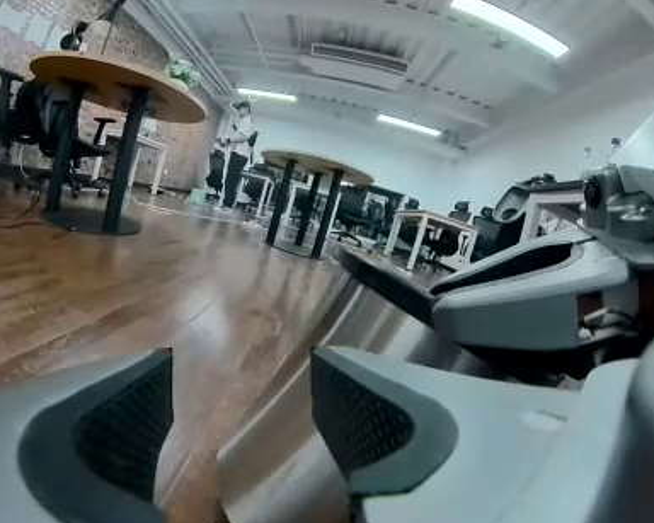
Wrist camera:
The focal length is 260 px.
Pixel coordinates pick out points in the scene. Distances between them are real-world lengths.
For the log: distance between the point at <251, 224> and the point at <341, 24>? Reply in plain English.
Around 3.00 m.
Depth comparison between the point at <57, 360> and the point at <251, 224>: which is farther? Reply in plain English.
Looks like the point at <251, 224>.
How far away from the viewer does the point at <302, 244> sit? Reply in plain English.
I'd say 2.53 m.
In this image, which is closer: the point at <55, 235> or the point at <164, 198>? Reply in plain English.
The point at <55, 235> is the nearer one.
